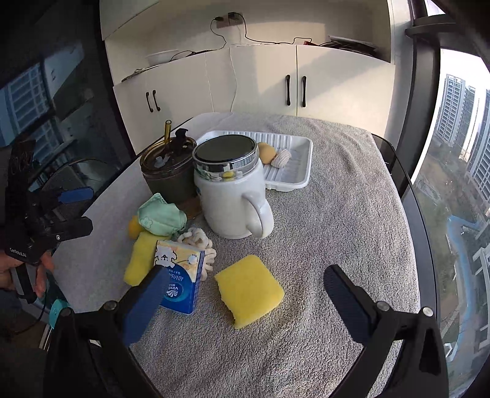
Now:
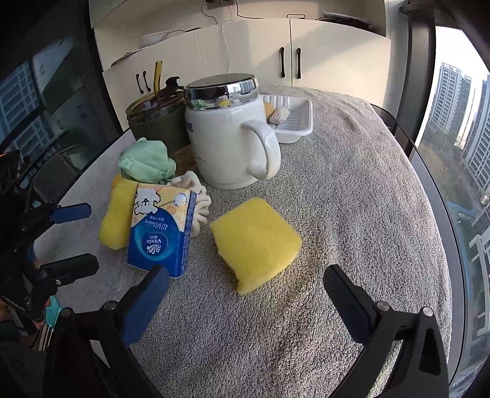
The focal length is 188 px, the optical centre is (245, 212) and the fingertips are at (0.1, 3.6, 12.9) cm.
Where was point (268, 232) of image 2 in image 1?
[258, 284]
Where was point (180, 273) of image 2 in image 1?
[192, 310]
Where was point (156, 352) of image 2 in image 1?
[172, 366]
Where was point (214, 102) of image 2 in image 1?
[219, 172]
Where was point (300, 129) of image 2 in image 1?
[297, 181]
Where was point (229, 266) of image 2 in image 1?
[228, 307]
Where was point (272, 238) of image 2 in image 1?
[261, 289]
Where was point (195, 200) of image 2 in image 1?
[204, 256]
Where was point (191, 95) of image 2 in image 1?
[199, 166]
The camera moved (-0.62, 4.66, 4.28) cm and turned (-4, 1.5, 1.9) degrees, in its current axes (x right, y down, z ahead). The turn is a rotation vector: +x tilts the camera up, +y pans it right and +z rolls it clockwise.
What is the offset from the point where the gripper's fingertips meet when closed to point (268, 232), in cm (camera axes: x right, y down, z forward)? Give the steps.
In image 1: (258, 284)
Lens distortion: too large to triangulate
Estimated depth ≈ 14.6 cm
Right of the camera = (x - centre x) × depth / focal length = (268 - 245) × 14.6 / 188 = 1.8 cm
Down from the camera = (y - centre y) × depth / focal length = (232 - 212) × 14.6 / 188 = 1.6 cm
Offset = (right, down, depth) - fingertips = (1.8, 1.6, 14.6) - (0.1, 3.6, 12.9) = (1.7, -2.0, 1.7) cm
Between the fingers? no
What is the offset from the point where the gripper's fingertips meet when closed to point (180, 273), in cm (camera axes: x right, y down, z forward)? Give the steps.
In image 1: (192, 310)
Lens distortion: too large to triangulate
Estimated depth ≈ 14.3 cm
Right of the camera ≈ -5.3 cm
Down from the camera ≈ 5.0 cm
Offset = (right, down, depth) - fingertips = (-5.3, 5.0, 14.3) - (0.1, 3.6, 12.9) = (-5.4, 1.4, 1.4) cm
Between the fingers? no
